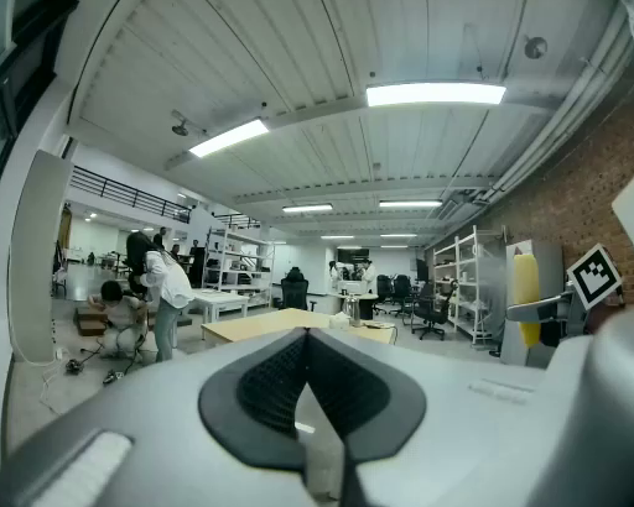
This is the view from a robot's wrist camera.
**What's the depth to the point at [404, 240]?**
532.1 centimetres

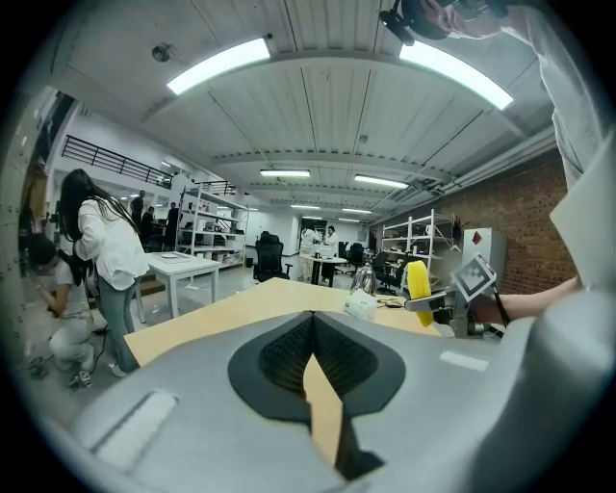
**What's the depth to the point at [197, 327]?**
36.9 centimetres

